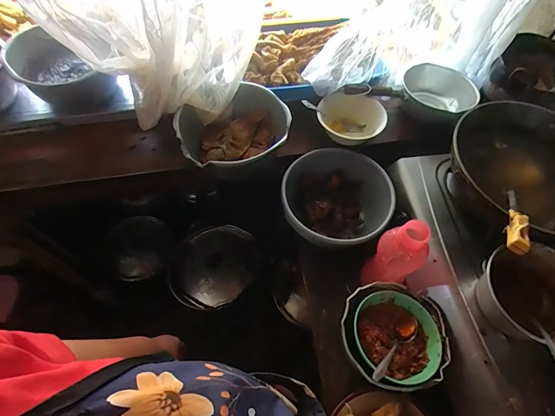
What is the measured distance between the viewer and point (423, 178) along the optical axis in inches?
29.12

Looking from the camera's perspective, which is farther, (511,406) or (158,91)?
(158,91)

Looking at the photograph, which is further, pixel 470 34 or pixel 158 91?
pixel 470 34

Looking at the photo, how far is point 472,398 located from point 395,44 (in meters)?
0.739

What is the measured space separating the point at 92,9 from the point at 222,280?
926 mm

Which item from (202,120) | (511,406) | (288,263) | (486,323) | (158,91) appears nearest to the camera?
(511,406)

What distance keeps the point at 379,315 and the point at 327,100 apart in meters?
0.493

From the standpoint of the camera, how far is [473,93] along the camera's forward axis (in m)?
0.779

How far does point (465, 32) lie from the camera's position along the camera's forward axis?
2.483 ft

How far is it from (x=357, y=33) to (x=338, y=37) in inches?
1.80

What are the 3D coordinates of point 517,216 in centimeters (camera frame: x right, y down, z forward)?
(37.5, 1.4, 52.0)

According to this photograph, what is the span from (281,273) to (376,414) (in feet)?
2.394

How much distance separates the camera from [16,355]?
0.214 m

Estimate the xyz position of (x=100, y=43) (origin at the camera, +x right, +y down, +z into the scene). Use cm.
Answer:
(-30.8, -28.7, 58.0)

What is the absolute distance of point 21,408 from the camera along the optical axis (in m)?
0.190

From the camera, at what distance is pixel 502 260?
65.1 cm

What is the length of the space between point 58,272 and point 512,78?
147.1 centimetres

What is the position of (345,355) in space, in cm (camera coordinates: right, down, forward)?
(12.8, 28.0, 63.1)

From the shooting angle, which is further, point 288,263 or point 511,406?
point 288,263

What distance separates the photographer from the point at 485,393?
0.545m

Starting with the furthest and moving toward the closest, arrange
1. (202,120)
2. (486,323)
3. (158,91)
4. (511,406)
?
(202,120), (158,91), (486,323), (511,406)

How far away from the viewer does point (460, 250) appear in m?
0.663

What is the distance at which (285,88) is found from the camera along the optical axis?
768 mm
